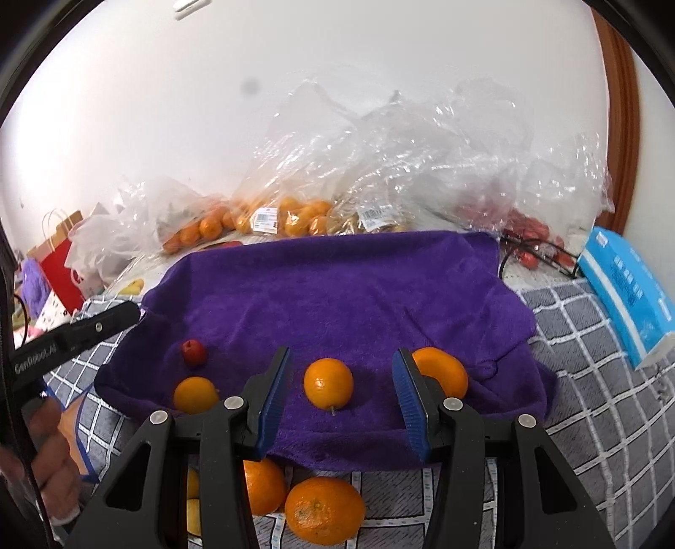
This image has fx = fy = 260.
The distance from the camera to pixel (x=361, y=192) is 305 mm.
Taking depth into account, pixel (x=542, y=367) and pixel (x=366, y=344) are 142 mm apart.
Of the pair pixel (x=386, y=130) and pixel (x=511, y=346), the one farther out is pixel (x=386, y=130).
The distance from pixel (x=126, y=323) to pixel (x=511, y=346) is 263 mm.
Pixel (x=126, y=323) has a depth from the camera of 131 mm.
